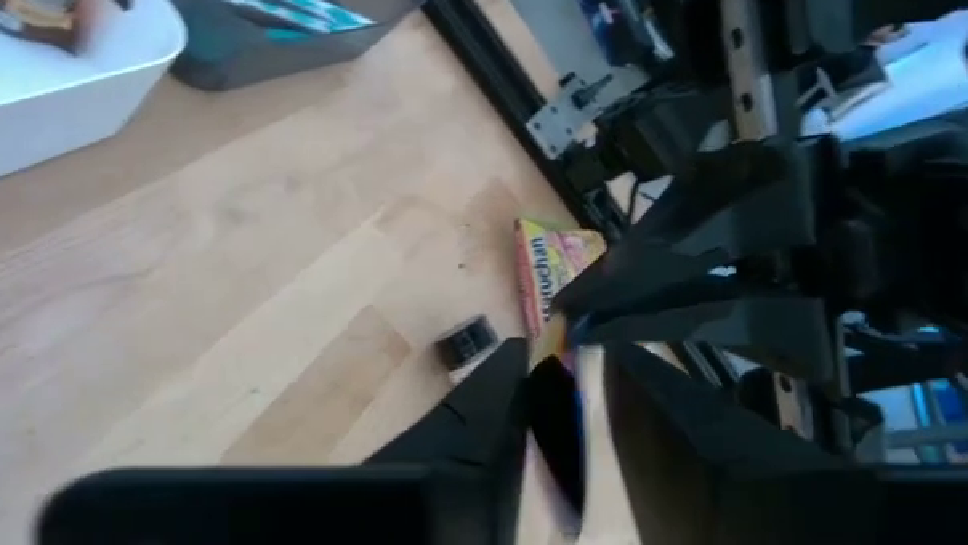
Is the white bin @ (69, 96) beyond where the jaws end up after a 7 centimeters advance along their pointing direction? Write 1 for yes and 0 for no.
1
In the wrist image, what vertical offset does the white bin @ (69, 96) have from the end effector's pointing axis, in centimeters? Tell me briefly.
Should be 4.7 centimeters up.
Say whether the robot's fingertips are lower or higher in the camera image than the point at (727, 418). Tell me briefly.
The robot's fingertips are higher in the camera image.
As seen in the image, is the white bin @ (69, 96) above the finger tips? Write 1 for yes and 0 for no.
1.
